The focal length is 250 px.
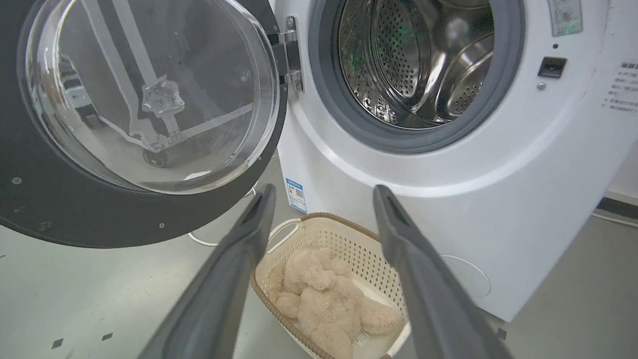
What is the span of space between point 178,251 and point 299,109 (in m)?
0.559

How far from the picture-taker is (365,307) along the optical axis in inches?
18.40

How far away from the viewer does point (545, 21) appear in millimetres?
249

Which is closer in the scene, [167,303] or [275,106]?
[275,106]

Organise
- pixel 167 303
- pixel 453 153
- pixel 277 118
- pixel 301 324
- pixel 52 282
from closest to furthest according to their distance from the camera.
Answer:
1. pixel 453 153
2. pixel 301 324
3. pixel 277 118
4. pixel 167 303
5. pixel 52 282

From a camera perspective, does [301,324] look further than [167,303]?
No

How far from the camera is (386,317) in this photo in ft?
1.531

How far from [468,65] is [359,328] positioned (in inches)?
26.40

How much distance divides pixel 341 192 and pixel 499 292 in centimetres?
36.0

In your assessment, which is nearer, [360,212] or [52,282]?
[360,212]

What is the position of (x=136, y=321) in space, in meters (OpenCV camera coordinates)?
(-0.431, 0.335, 0.560)

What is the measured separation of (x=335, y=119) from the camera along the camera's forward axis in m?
0.516

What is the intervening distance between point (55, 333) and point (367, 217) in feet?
2.612

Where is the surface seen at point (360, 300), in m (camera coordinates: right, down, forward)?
(0.080, 0.231, 0.470)

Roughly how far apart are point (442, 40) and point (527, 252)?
0.543 m

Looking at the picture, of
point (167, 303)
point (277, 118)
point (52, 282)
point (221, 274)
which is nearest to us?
point (221, 274)

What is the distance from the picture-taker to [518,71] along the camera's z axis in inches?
11.40

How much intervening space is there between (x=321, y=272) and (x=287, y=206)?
395 mm

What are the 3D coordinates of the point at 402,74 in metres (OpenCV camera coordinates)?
(0.249, -0.314, 0.727)

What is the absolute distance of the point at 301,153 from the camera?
617mm

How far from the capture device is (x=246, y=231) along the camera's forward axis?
0.084 meters

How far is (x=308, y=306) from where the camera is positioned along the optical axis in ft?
1.504

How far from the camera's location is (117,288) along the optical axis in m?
0.637
